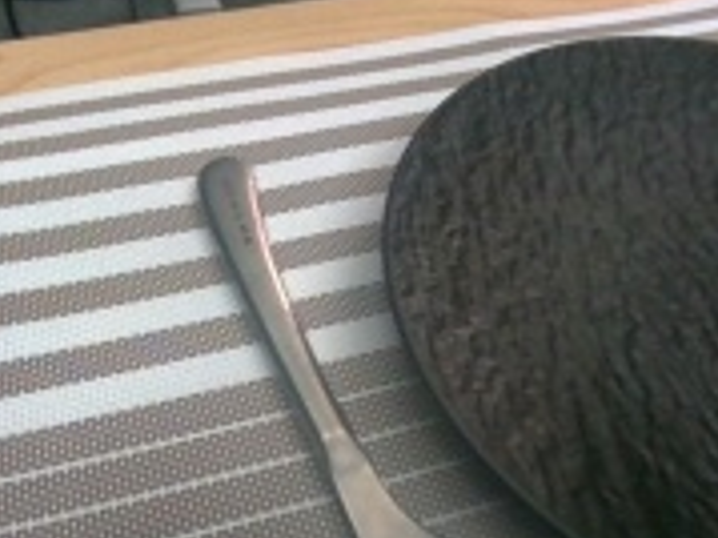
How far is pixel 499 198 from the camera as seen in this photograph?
263mm

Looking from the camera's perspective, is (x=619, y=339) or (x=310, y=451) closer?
(x=310, y=451)

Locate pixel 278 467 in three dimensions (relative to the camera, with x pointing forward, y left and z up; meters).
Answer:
(0.215, 0.020, -0.049)

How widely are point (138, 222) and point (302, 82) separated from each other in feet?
0.305

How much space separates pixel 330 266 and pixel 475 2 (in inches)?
7.36

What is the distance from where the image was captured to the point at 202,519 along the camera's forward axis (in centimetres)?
20.4

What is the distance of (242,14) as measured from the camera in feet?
1.224

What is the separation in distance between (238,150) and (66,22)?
1184 mm

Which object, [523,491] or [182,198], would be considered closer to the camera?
[523,491]

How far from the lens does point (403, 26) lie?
14.64 inches

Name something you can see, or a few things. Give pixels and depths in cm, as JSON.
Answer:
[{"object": "knife", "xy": [346, 475], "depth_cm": 21.4}]

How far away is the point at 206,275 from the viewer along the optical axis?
0.252 m

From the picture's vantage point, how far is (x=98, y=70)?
33.0 cm

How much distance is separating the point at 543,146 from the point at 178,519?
160mm

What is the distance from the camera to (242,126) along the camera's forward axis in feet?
0.974

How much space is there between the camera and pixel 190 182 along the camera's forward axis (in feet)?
0.906

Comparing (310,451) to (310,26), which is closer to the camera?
(310,451)

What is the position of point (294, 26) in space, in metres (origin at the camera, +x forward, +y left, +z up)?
(0.367, 0.028, 0.103)
